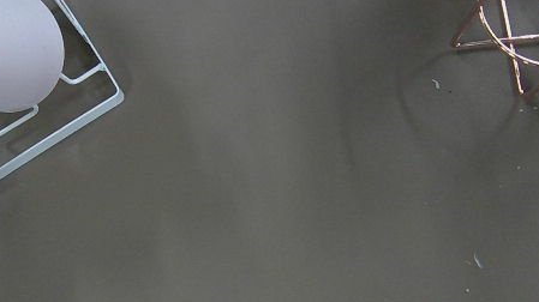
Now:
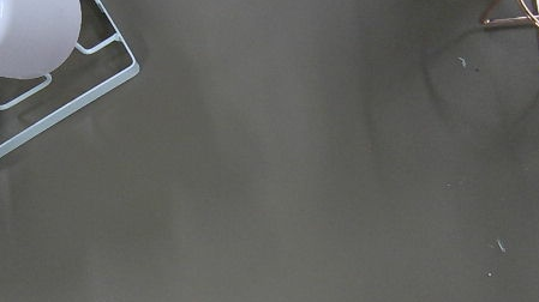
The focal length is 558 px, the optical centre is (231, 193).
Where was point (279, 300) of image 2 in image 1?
out of view
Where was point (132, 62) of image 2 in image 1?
[117, 91]
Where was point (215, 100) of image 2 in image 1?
[198, 125]
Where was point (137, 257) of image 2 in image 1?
[124, 280]
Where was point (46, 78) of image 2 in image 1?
[33, 109]
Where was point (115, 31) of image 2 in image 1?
[100, 61]
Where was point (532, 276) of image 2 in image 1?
[509, 290]
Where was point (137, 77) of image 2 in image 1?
[122, 104]
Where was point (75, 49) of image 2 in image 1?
[60, 80]
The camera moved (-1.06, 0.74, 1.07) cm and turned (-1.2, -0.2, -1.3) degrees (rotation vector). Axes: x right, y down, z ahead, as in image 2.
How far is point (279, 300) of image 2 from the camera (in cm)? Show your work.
Same point in image 1: out of view, so can't triangulate
Estimated depth: about 37.2 cm
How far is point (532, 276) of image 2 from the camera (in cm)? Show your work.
Same point in image 1: (509, 290)
Lens distortion: small
Without the rotation = (509, 290) rotated by (1.2, 0.2, 1.3) degrees = (508, 284)
Shift in x = 508 - 532 = -24 px
Pixels from centre = 508 - 231 = 277 px
Depth = (focal length * move right - pixels from centre * move ahead) / shift = (558 * (-1.06) - 277 * 1.07) / (-24) = (-591.48 - 296.39) / (-24) = -887.87 / (-24) = 37.0 cm
